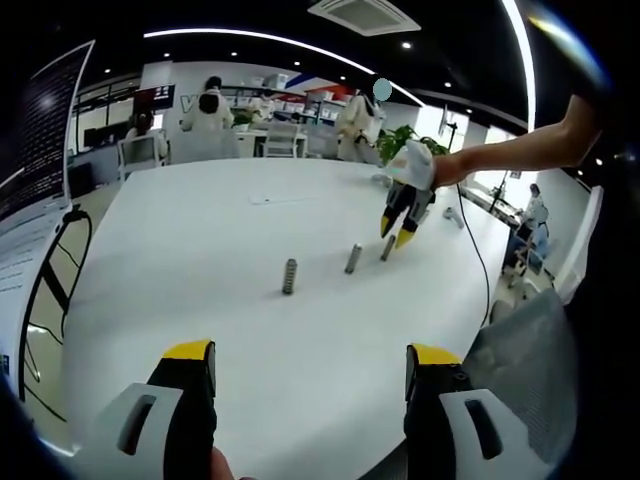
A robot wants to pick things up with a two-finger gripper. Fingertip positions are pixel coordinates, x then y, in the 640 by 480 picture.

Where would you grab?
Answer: [[275, 281], [303, 275]]

